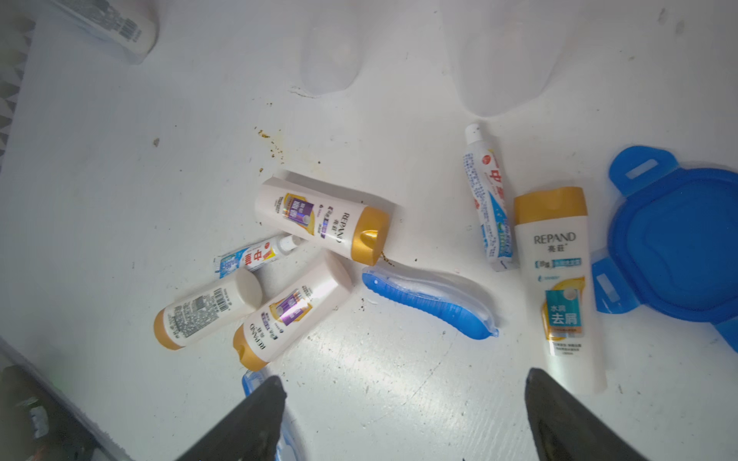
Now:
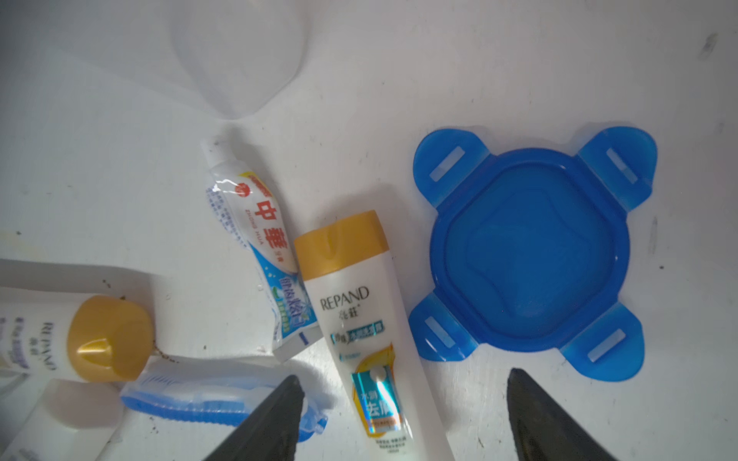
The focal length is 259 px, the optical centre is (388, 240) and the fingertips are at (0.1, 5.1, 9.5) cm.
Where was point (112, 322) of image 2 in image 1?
[381, 223]
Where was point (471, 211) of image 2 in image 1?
[655, 204]
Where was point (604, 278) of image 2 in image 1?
out of view
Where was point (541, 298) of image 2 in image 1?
[705, 280]
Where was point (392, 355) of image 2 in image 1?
[583, 284]
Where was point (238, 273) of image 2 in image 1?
[456, 215]
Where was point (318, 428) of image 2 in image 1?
[495, 333]
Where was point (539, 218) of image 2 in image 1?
[715, 220]
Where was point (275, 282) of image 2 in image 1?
[500, 219]
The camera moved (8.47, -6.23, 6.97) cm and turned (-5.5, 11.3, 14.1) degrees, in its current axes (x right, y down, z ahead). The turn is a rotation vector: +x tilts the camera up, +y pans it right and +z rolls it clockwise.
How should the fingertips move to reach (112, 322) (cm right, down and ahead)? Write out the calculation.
Same point in image 1: (381, 223)
Lens distortion: small
Corrected for the turn = (381, 223) rotated by (5.5, -11.3, -14.1) degrees = (322, 206)
Disparity in x = 322 - 112 = 210 px
Pixels from centre = 322 - 388 = -66 px
Depth = (focal length × move right - pixels from centre × move ahead) / disparity = (259 × 8.47 - (-66) × 6.97) / 210 = (2193.73 - (-460.02)) / 210 = 2653.75 / 210 = 12.6 cm
Right of the camera ≈ -13.6 cm
Down from the camera ≈ 3.7 cm
Offset = (right, down, depth) - fingertips = (-13.6, 3.7, 12.6) - (0.1, 5.1, 9.5) = (-13.7, -1.4, 3.1) cm
Between the fingers? no
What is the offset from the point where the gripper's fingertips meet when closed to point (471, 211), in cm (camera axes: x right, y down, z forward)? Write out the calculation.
Same point in image 1: (655, 204)
Lens distortion: small
Corrected for the turn = (655, 204) rotated by (5.5, -11.3, -14.1) degrees = (556, 135)
Disparity in x = 556 - 471 = 85 px
Pixels from centre = 556 - 388 = 168 px
Depth = (focal length × move right - pixels from centre × move ahead) / disparity = (259 × 8.47 - 168 × 6.97) / 85 = (2193.73 - 1170.96) / 85 = 1022.77 / 85 = 12.0 cm
Right of the camera = (x - centre x) × depth / focal length = (471 - 388) × 12.0 / 259 = 3.8 cm
Down from the camera = (y - centre y) × depth / focal length = (211 - 240) × 12.0 / 259 = -1.3 cm
Offset = (right, down, depth) - fingertips = (3.8, -1.3, 12.0) - (0.1, 5.1, 9.5) = (3.7, -6.4, 2.5) cm
Between the fingers? no
